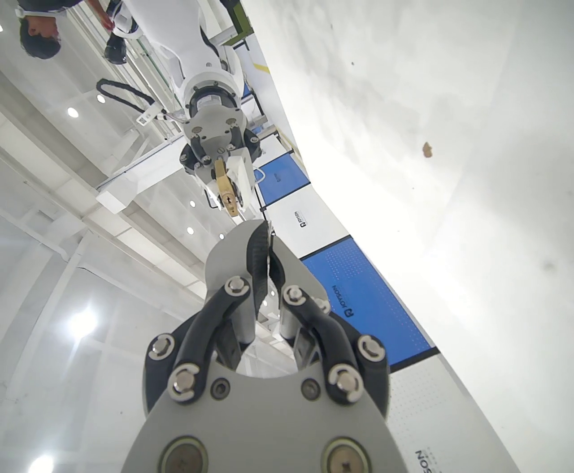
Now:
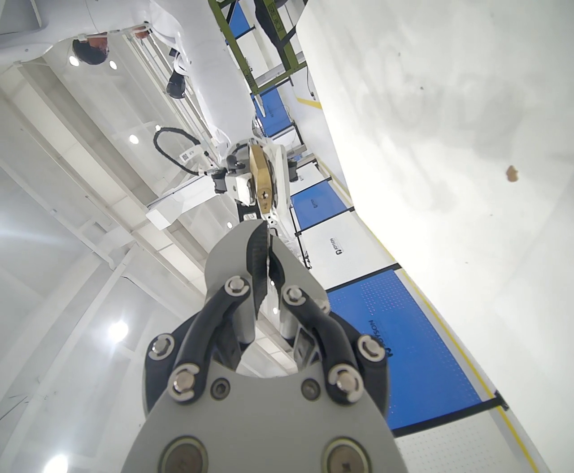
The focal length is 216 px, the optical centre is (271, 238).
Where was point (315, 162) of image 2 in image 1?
[276, 134]
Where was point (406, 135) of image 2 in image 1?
[344, 112]
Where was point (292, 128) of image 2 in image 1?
[251, 97]
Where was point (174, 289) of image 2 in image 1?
[138, 275]
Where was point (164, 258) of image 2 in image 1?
[123, 243]
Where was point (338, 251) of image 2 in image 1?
[302, 224]
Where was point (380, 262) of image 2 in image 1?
[339, 232]
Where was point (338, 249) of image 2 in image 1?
[302, 222]
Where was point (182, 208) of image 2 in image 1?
[137, 189]
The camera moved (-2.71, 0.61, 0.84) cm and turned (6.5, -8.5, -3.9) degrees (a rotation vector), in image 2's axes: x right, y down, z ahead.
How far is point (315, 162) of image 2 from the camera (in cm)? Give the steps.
Match in image 1: (276, 134)
Lens distortion: small
Without the rotation = (276, 134) rotated by (-6.5, 8.5, 3.9) degrees = (314, 163)
Shift in x = 314 - 315 = -1 px, too small to triangulate
Depth by eye: about 549.3 cm
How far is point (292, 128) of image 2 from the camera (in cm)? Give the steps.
Match in image 1: (251, 97)
Lens distortion: small
Without the rotation = (251, 97) rotated by (-6.5, 8.5, 3.9) degrees = (292, 130)
Shift in y = 130 - 128 = 2 px, too small to triangulate
Depth by eye: about 579.5 cm
